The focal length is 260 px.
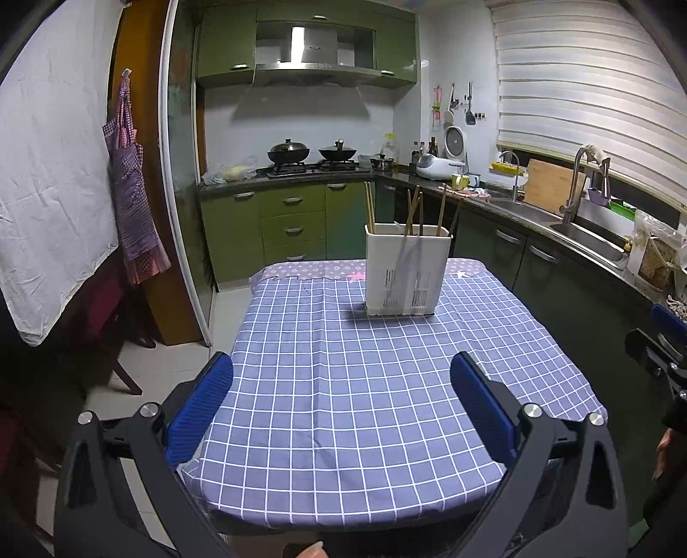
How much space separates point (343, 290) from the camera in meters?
0.568

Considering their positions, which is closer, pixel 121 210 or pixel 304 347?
pixel 304 347

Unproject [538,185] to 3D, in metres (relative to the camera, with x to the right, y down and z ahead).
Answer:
(1.126, -0.547, 1.117)

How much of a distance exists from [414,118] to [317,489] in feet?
8.091

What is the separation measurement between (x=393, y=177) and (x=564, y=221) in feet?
3.778

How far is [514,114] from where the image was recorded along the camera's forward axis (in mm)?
1183

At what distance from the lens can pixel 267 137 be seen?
1.936 metres

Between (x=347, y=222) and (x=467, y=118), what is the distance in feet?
4.093

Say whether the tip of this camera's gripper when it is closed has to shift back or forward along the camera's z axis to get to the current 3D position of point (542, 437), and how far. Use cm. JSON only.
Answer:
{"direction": "back", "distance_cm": 8.1}

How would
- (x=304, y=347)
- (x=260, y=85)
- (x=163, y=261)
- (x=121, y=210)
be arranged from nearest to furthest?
(x=304, y=347) < (x=121, y=210) < (x=163, y=261) < (x=260, y=85)

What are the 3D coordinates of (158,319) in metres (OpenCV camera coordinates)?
(-1.057, 0.216, 1.262)

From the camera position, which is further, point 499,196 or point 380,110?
point 380,110

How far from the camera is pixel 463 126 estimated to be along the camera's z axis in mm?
1554

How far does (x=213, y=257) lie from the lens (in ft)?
5.751

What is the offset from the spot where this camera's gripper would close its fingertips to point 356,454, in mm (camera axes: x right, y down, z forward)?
(18, 161, 124)

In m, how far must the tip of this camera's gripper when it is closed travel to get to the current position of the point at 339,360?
0.275

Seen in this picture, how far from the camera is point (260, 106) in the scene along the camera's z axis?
1787 mm

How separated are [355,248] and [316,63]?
150.6cm

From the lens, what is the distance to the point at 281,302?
53.0 cm

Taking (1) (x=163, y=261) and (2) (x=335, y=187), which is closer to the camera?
(1) (x=163, y=261)

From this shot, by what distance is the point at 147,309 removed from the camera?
1272 mm

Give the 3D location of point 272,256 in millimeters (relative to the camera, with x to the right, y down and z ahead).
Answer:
(-511, -186, 1920)

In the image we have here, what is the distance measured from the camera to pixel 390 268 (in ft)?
1.429

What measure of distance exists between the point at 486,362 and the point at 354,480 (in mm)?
277

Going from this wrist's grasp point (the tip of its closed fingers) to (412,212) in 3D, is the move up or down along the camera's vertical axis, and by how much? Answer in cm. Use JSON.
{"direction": "up", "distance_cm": 15.4}

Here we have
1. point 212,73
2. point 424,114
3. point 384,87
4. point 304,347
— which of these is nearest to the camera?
point 304,347

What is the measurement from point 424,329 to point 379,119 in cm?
239.0
